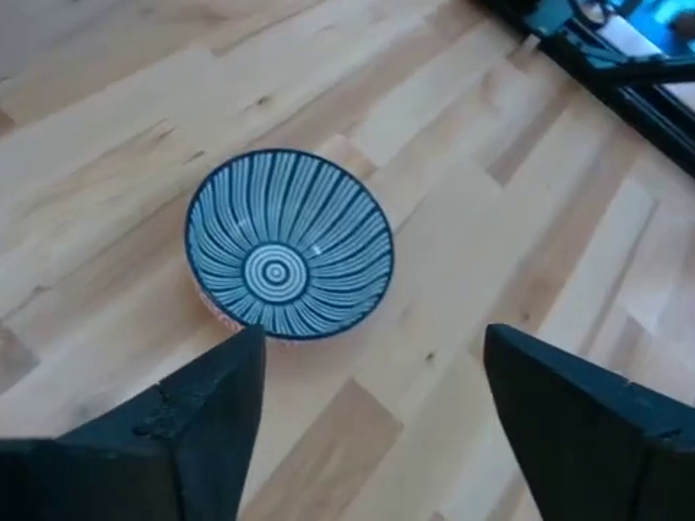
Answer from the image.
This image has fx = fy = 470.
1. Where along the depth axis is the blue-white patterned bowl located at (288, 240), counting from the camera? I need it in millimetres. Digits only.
319
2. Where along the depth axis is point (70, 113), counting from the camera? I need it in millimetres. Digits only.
316
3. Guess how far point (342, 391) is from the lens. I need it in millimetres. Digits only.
298
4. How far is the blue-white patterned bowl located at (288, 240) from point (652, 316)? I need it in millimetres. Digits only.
332
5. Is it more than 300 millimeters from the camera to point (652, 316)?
yes
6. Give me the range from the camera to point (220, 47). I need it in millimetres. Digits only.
390
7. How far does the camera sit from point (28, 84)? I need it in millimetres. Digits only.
314
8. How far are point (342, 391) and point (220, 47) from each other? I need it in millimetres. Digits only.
296
